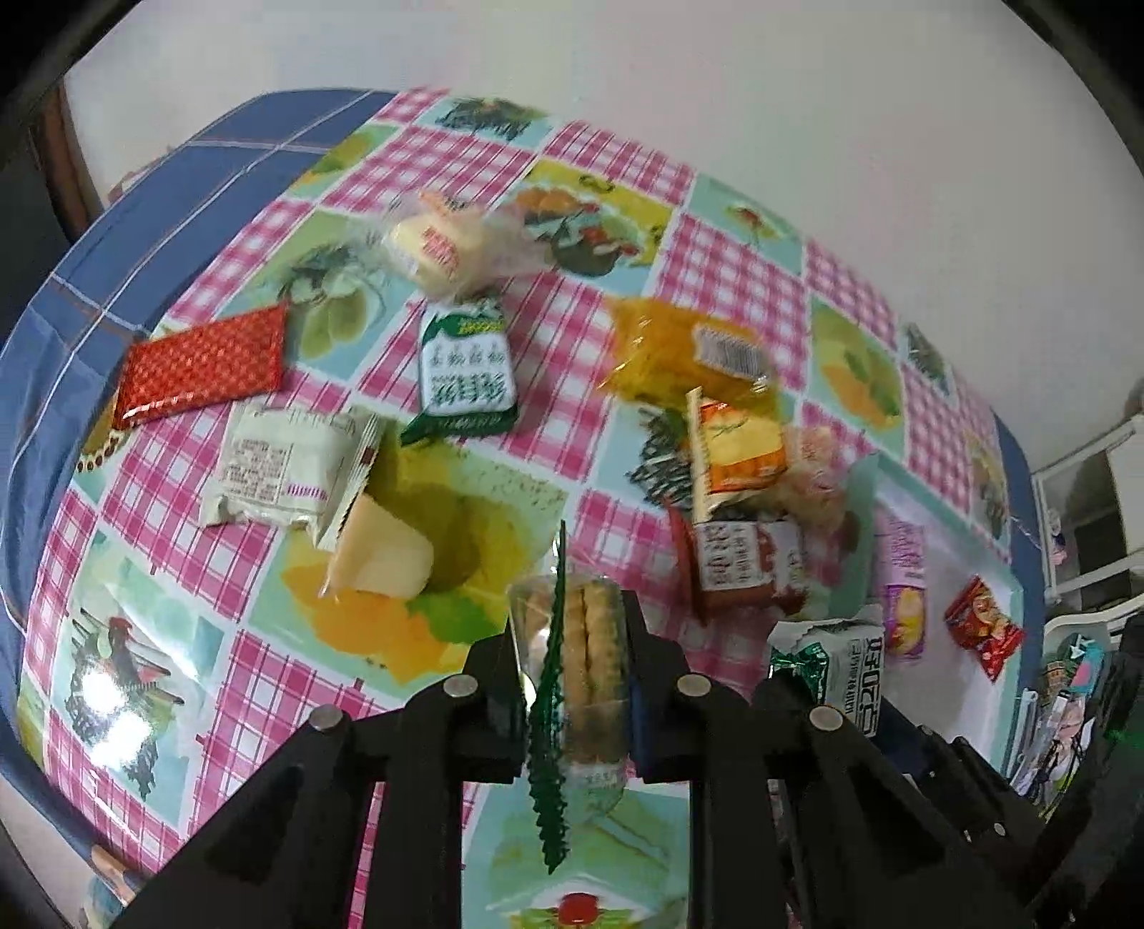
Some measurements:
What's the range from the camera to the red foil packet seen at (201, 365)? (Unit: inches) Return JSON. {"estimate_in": 6.4}
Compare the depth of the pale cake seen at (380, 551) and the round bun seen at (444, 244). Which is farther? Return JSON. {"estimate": "round bun"}
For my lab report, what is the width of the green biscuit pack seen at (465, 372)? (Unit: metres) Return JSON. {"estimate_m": 0.042}
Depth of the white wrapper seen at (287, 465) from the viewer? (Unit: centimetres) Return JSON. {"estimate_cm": 15.6}
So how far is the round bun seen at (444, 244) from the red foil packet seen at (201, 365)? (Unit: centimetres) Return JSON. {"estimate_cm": 14.4}
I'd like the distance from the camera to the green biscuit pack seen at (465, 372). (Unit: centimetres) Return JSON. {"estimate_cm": 18.2}
